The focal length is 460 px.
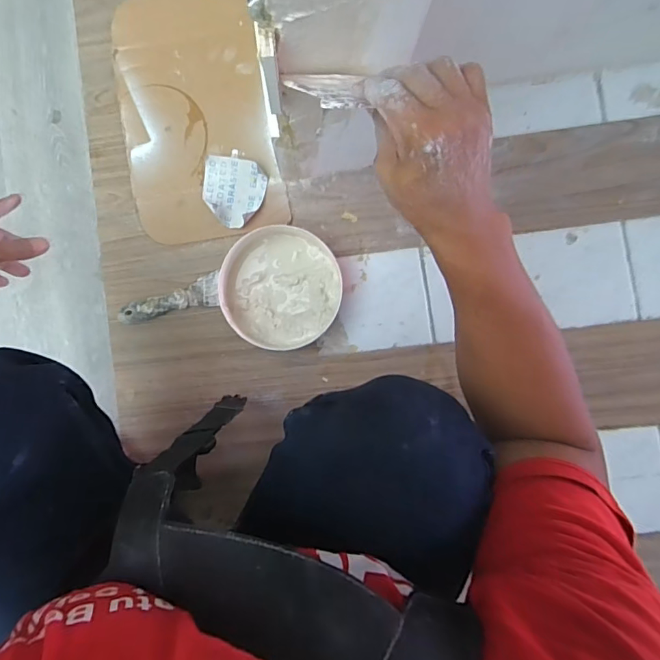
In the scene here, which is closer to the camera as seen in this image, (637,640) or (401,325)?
(637,640)

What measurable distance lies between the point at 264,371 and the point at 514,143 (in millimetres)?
518

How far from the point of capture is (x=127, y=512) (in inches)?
13.05

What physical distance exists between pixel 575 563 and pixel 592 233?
559mm

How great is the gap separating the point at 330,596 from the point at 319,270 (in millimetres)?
489

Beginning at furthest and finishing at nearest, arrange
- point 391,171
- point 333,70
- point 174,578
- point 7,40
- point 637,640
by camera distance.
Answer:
point 7,40, point 333,70, point 391,171, point 174,578, point 637,640

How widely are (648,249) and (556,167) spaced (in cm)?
18.2

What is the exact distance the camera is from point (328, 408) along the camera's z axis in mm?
386

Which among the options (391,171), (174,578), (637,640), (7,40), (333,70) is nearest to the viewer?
(637,640)

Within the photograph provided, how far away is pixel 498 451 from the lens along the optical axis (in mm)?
418

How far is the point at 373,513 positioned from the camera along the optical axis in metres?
0.328

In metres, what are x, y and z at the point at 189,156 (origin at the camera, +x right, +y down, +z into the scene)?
(-0.228, -0.277, 0.682)

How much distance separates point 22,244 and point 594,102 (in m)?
0.810

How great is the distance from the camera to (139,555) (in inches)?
12.46

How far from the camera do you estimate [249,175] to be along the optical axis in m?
0.685

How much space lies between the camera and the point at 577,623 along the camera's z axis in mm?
266

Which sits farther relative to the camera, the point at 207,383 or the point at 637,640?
the point at 207,383

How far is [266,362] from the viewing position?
715mm

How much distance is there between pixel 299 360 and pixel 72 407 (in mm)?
364

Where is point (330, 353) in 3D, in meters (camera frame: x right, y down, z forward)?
(-0.006, 0.033, 0.721)

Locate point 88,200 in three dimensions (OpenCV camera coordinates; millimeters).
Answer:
(-398, -214, 689)

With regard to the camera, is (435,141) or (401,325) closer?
(435,141)

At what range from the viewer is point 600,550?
1.057 feet
